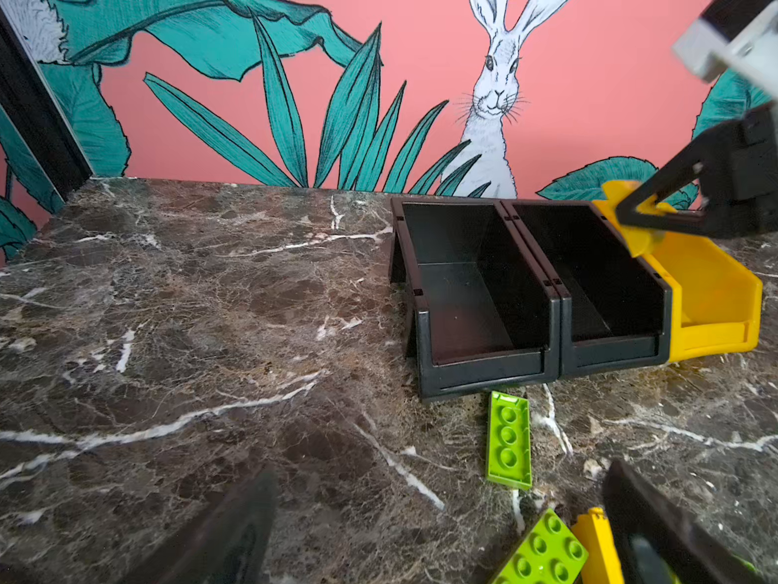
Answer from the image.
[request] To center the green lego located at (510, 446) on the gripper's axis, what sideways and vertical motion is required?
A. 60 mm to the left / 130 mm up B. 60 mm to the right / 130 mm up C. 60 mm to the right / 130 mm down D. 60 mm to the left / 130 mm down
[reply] C. 60 mm to the right / 130 mm down
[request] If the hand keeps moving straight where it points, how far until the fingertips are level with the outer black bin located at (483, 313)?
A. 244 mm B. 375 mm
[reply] A. 244 mm
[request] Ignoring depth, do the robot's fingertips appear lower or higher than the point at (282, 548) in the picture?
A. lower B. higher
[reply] B. higher
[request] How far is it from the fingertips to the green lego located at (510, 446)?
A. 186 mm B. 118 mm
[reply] A. 186 mm
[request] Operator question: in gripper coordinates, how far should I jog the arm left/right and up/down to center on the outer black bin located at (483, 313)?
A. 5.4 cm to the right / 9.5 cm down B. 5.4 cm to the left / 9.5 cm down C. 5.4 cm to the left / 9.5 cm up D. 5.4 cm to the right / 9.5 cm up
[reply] A. 5.4 cm to the right / 9.5 cm down
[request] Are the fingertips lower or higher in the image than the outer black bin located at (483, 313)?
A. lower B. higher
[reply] A. lower
